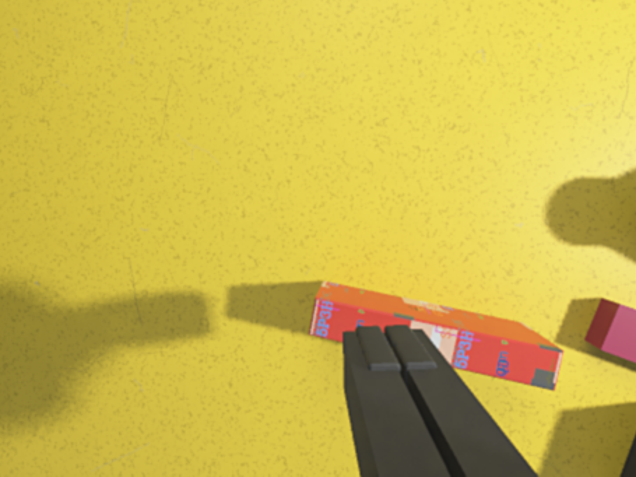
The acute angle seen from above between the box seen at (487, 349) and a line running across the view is 11°.
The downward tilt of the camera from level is 83°.
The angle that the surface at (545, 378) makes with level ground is 0°.
